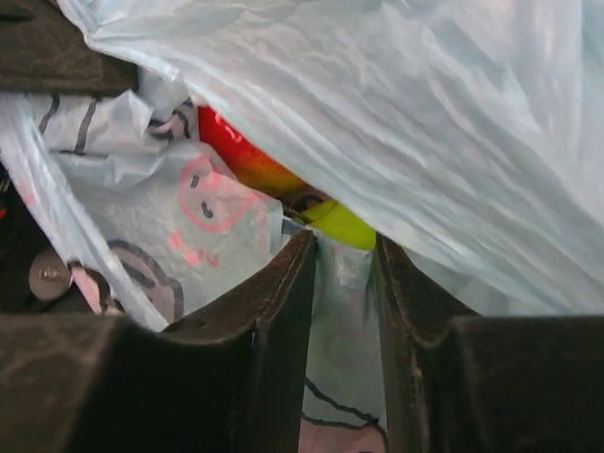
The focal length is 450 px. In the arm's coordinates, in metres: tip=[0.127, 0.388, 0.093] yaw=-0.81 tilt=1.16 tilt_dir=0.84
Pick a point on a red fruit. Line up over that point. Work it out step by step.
Red fruit: at (256, 171)
Where the gripper would land: (346, 242)
Error right in the picture ≈ -0.029 m
Error up in the picture ≈ 0.025 m
Picture right, in the arm's axes = (cos(yaw), sin(yaw)) = (cos(-0.81), sin(-0.81)) = (0.689, -0.724)
Picture up, in the arm's axes = (-sin(yaw), cos(yaw)) = (0.724, 0.689)
Move = error right × picture right + error up × picture up = -0.029 × (0.689, -0.724) + 0.025 × (0.724, 0.689) = (-0.002, 0.038) m
Goal = tip + move = (0.127, 0.388) + (-0.002, 0.038) = (0.125, 0.426) m
Length of the move = √((-0.002)² + 0.038²) = 0.038 m
Lined up before moving (within 0.02 m)? 0.038 ≥ 0.02, so no
